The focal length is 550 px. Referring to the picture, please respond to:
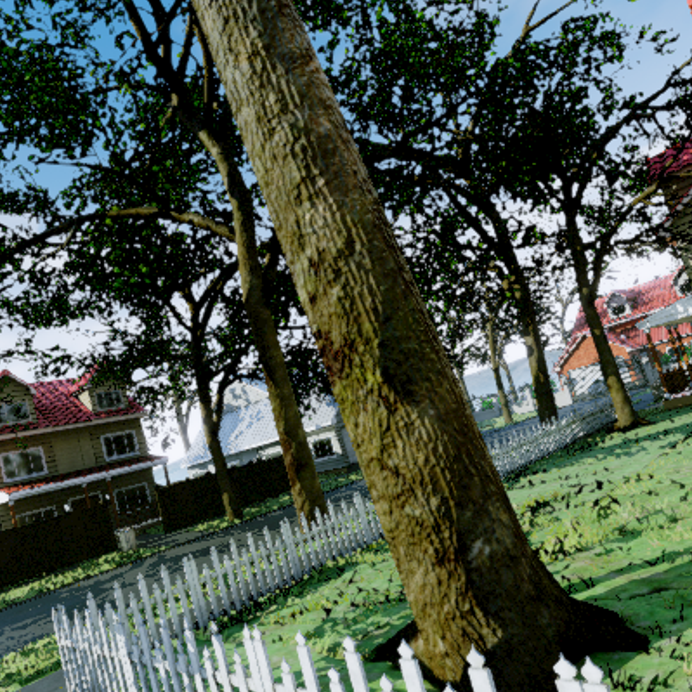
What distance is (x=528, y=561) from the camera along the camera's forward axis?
440cm

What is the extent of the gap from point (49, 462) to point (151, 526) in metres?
6.00

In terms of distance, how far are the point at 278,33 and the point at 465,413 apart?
380 cm

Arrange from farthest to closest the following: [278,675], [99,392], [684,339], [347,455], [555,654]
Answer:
[684,339] > [347,455] > [99,392] > [278,675] > [555,654]

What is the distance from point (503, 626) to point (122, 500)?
28.2m

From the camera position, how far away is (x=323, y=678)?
201 inches

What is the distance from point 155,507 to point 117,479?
2.77 meters

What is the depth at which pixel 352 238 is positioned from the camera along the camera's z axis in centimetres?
486

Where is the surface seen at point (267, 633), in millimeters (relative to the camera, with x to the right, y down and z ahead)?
(-1043, 3800, 6918)

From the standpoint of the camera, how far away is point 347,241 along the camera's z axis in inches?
191

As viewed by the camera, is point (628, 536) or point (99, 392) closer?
point (628, 536)

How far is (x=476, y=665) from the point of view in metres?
2.61

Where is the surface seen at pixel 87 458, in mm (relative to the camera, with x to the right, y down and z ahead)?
(-13566, 5936, 27494)

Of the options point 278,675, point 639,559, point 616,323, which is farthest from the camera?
point 616,323

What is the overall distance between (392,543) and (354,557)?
5536mm

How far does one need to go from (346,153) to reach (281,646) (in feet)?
18.1

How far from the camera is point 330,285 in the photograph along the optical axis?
4794 mm

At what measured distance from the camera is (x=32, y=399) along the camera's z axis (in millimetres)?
26459

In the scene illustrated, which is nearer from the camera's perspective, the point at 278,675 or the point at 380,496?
the point at 380,496

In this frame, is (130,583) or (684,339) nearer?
(130,583)

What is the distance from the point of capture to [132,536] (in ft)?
67.9

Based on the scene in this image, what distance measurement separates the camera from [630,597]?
5290 mm

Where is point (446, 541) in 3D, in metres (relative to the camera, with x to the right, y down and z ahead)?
(0.78, 1.57, 4.36)
